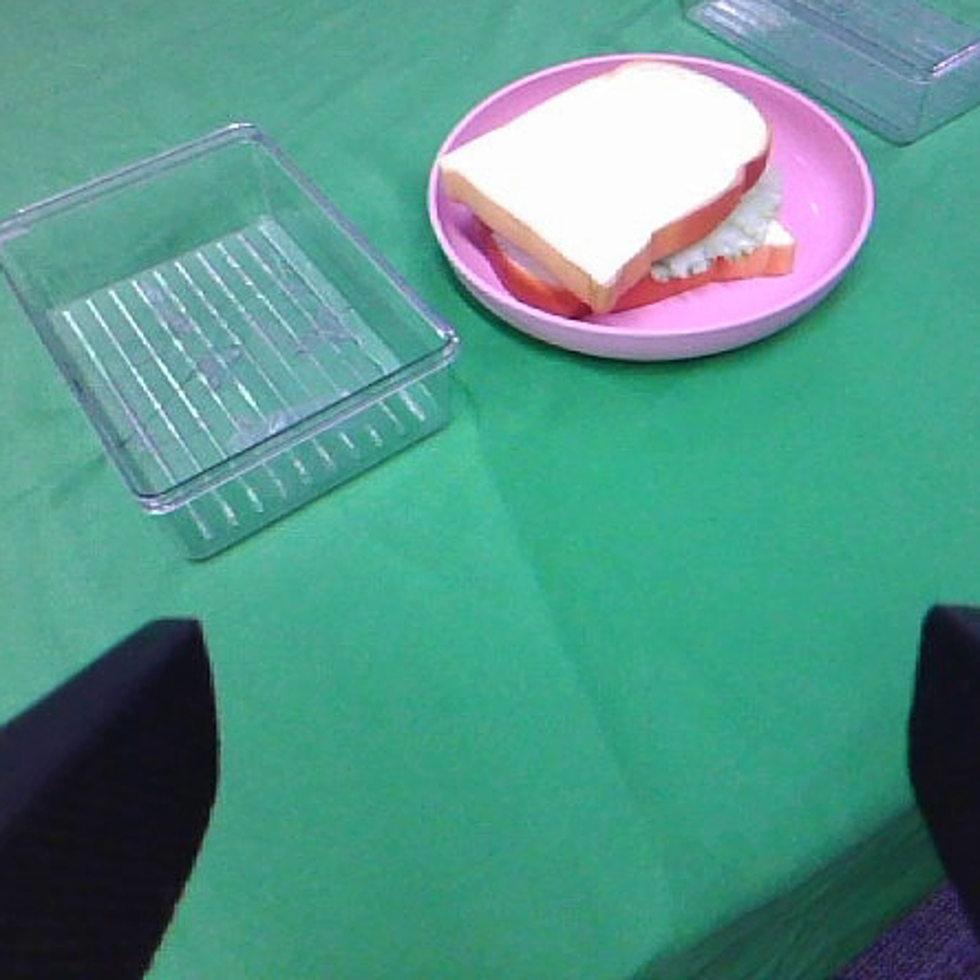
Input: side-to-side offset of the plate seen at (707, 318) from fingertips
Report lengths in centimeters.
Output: Right: 7.3 cm
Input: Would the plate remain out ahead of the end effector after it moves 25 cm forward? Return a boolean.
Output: True
